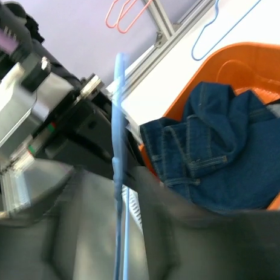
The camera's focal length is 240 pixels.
Input: Report fingertip-to-dark navy denim garment seen at x=219, y=135 range.
Output: 29.7 centimetres
